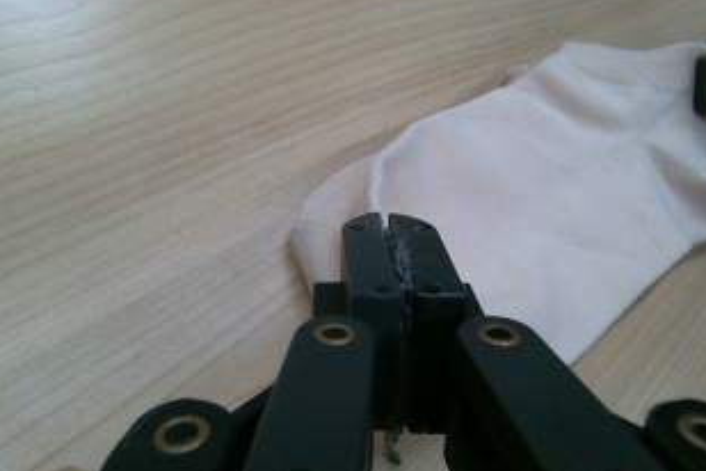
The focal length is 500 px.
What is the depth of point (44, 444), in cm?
9.9
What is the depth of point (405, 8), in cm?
21.5
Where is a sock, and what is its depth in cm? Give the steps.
Location: (572, 179)
Edge pixels: (479, 100), (600, 333)
Span in the image = √((600 − 479)² + (333 − 100)²) = 263 px
Actual span ≈ 8.8 cm
Depth = focal length × actual span ÷ span in the image = 500 × 8.8 ÷ 263 = 16.7 cm
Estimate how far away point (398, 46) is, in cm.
20.0
